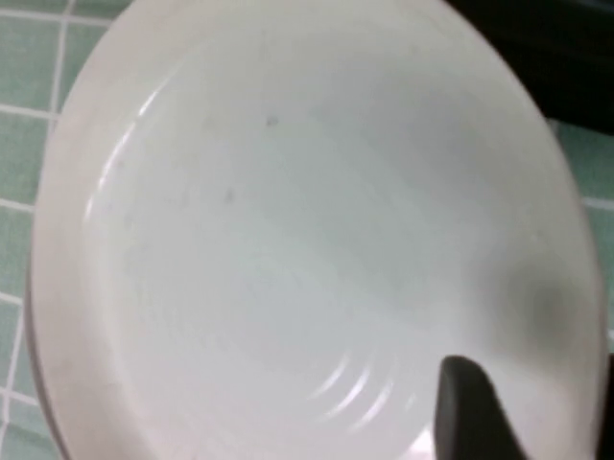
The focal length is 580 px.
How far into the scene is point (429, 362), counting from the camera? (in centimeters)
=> 15.6 centimeters
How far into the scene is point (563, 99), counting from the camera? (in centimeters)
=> 19.3 centimeters
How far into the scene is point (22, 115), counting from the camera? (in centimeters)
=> 26.3 centimeters
